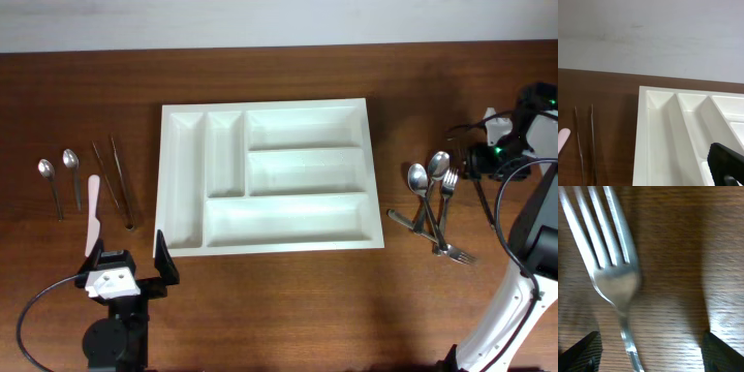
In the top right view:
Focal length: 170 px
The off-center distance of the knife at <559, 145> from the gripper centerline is 13.3 centimeters to the left.
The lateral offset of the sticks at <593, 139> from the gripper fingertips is 7.3 centimeters to the left.
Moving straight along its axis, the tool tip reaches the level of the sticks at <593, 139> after 18.6 centimeters.
